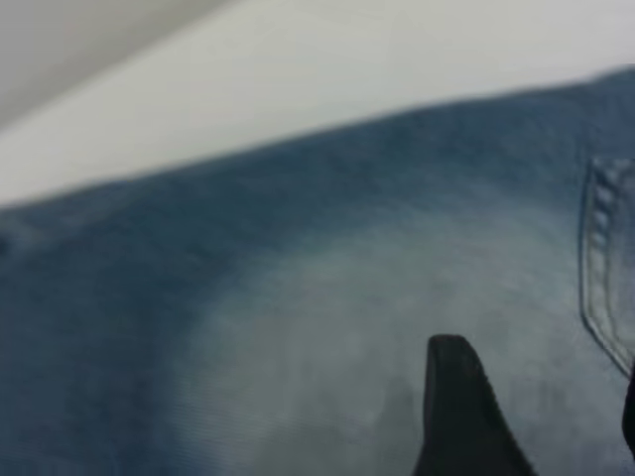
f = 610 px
what is distance of the surface at (89, 158) to the camera
Roughly is fine. Use a full sentence.
Answer:
The distance between the lens and the surface at (89, 158) is 9 inches.
What's the depth of the surface at (419, 47) in this frame? Roughly is fine. Use a full sentence.
Answer:
The picture puts the surface at (419, 47) at a depth of 10 inches.
Is the surface at (380, 17) nearer than 20 inches to the camera or not?
Answer:
yes
What's the as-the-crow-flies distance from the surface at (22, 195) to the surface at (89, 190)? Roughly is fine. Use a full sentence.
Answer:
As the crow flies, the surface at (22, 195) to the surface at (89, 190) is 1 inch.
Tell me the distance between the surface at (89, 158) and the surface at (12, 40). Roughly is fine. Use a full sentence.
Answer:
The vector from the surface at (89, 158) to the surface at (12, 40) has a length of 3 inches.
How far does the camera sit from the surface at (12, 40)? Roughly is fine. Use a full sentence.
Answer:
The surface at (12, 40) has a depth from the camera of 10 inches.
